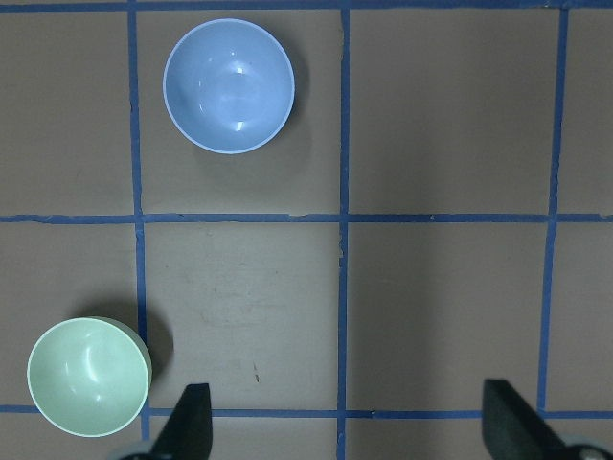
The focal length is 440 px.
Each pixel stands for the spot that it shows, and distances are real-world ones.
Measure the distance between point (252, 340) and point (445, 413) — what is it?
0.821ft

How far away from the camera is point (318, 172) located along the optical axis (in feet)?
1.69

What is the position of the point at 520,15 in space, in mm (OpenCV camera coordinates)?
(235, -240, 492)

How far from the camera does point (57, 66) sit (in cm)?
50.9

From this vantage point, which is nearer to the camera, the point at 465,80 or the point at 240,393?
the point at 465,80

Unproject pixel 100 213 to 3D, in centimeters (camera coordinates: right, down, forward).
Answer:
(-24.7, -2.2, 52.4)

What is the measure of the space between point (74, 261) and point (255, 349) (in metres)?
0.24

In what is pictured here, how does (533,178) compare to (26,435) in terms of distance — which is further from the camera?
(26,435)

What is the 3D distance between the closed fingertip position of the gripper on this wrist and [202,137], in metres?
0.37

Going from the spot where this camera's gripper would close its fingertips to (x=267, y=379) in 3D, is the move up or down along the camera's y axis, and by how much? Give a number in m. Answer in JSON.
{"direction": "down", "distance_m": 0.122}

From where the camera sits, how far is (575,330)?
52.5 cm

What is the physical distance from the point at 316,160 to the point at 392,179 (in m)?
0.09

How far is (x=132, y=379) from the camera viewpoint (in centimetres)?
52.6

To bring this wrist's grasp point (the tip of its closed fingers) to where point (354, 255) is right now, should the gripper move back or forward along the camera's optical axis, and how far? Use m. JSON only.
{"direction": "forward", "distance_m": 0.362}

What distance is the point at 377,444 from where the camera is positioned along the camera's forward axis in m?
0.54

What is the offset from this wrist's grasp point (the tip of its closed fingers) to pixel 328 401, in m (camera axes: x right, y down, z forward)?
(0.011, 0.148, 0.380)

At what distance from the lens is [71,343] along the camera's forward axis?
519 millimetres

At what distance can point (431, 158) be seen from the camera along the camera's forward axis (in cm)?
50.9

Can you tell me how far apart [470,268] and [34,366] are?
506 millimetres

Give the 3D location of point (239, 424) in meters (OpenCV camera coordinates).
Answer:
(-0.085, 0.236, 0.546)

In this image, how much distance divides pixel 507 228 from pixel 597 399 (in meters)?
0.24

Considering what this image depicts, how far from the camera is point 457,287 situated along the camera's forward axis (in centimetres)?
52.3

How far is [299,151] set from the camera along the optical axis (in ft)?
1.68

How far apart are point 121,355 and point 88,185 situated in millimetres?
205
